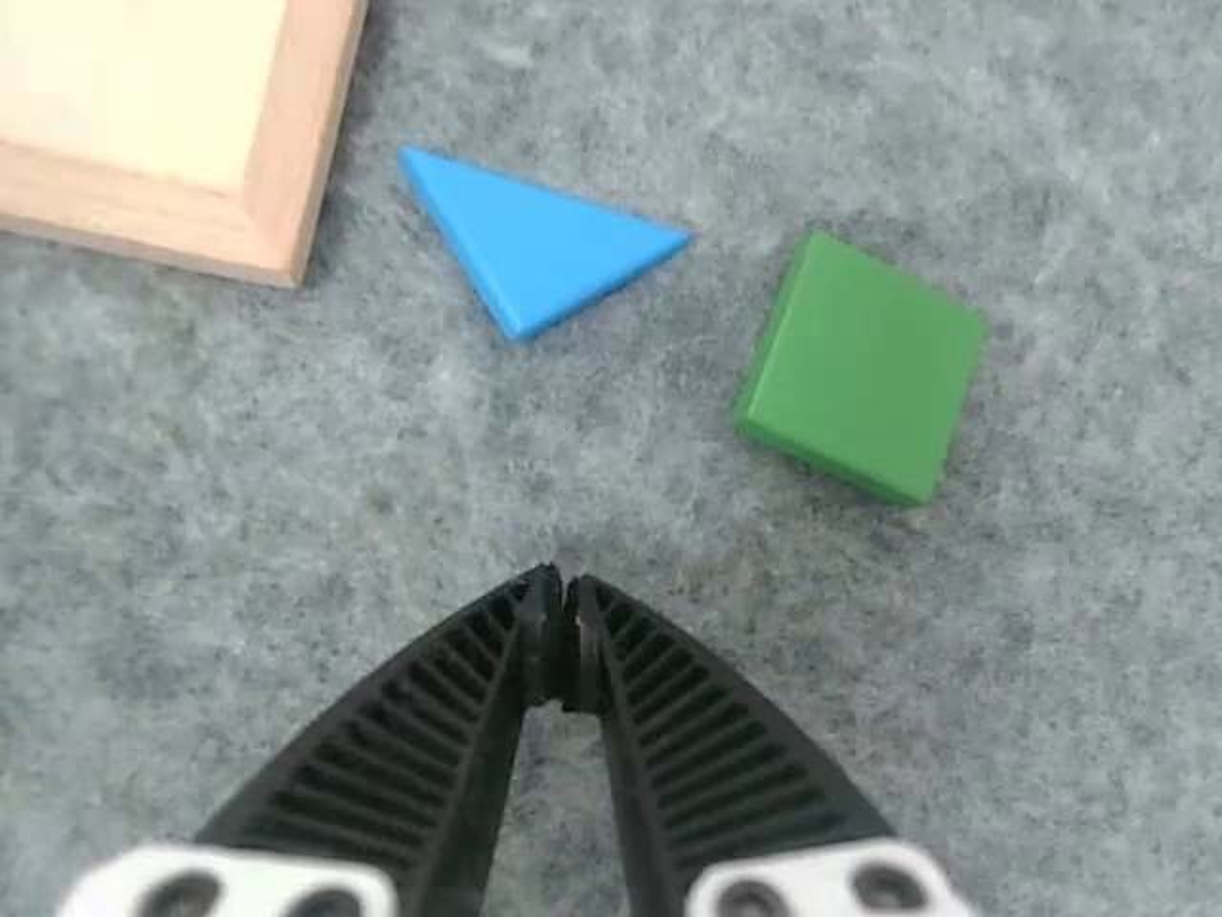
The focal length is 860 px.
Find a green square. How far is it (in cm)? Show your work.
Position in the image: (862, 367)
Edges: (821, 469), (907, 275)
Size in pixels = √((907 - 821)² + (469 - 275)²) = 212 px
Actual size ≈ 3.6 cm
Depth = focal length × actual size / size in pixels = 860 × 3.6 / 212 = 14.6 cm
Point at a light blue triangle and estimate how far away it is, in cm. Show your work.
Position in the image: (533, 249)
Edges: (503, 330), (547, 188)
Size in pixels = √((547 - 503)² + (330 - 188)²) = 149 px
Actual size ≈ 2.4 cm
Depth = focal length × actual size / size in pixels = 860 × 2.4 / 149 = 13.9 cm
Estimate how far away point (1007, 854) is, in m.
0.148
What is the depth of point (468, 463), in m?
0.138
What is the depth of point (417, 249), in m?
0.140
